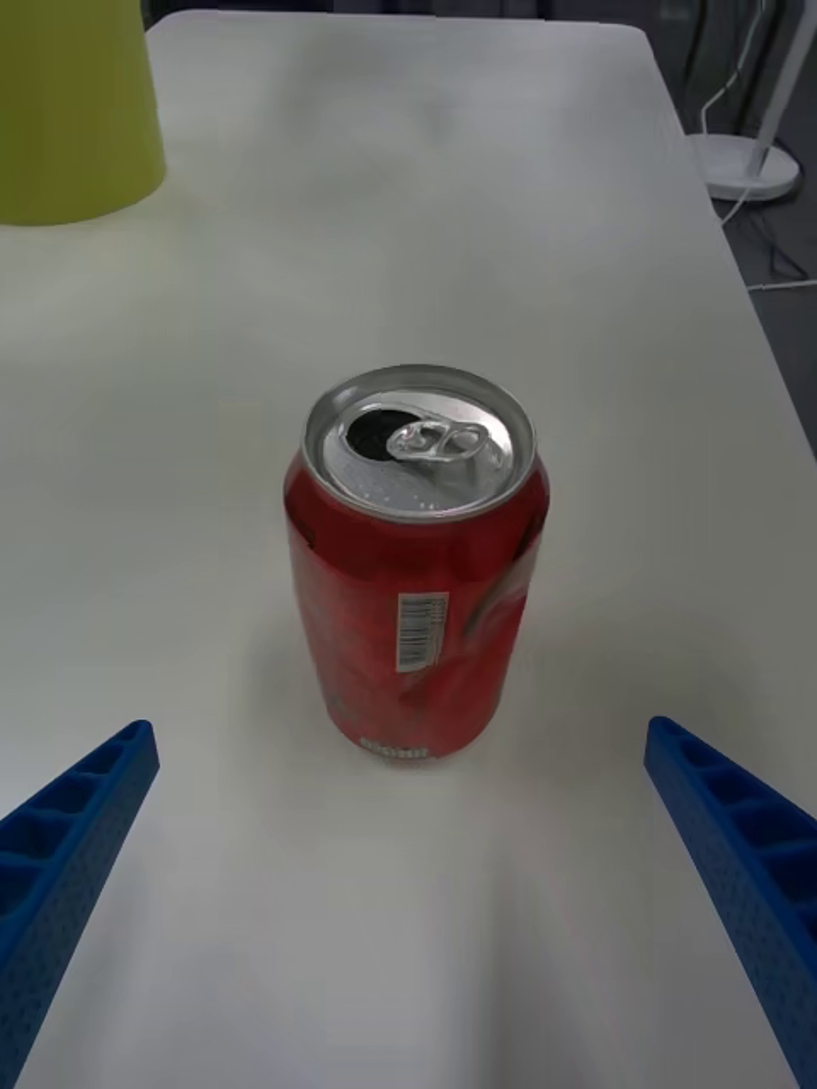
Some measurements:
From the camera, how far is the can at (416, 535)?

14.5 centimetres.

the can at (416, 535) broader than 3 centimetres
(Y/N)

Y.

